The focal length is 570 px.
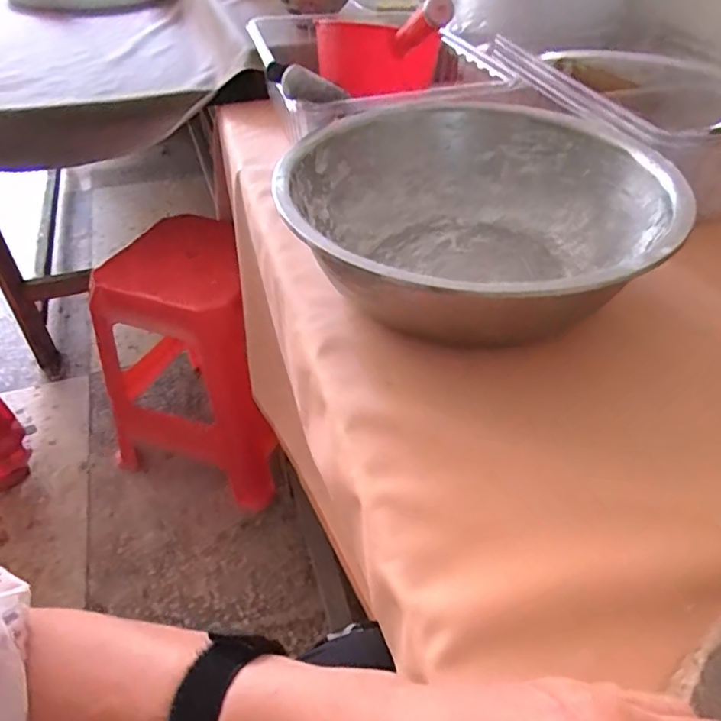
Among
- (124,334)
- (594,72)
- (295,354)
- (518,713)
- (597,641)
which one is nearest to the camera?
(518,713)

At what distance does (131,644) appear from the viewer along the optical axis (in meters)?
0.240

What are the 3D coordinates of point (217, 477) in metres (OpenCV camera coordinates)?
(-0.294, 0.241, 1.182)

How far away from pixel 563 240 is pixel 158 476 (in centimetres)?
94.8

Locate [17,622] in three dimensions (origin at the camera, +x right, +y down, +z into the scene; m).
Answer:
(-0.139, 0.106, 0.233)

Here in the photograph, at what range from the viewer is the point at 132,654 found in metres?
0.236

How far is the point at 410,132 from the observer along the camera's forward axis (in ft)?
2.014

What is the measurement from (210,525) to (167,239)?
1.900 feet

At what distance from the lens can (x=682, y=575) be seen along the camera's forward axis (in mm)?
331

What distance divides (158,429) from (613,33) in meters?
1.056

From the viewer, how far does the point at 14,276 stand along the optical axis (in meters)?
1.410

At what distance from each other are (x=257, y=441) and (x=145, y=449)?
10.05 inches

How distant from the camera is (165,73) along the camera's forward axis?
1.160 metres

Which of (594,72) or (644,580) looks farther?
(594,72)

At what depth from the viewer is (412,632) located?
0.316 meters

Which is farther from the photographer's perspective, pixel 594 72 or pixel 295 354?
pixel 594 72

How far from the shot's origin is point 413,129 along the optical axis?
2.009 ft

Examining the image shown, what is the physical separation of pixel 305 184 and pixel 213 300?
0.480 meters

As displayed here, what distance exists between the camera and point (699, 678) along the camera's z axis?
0.859 ft

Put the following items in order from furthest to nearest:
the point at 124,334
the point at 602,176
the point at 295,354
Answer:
the point at 124,334
the point at 602,176
the point at 295,354

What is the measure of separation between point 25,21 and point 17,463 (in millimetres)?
1005

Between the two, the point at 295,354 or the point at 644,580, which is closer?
the point at 644,580

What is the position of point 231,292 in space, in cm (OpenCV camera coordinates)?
(-21.8, -11.6, 97.3)
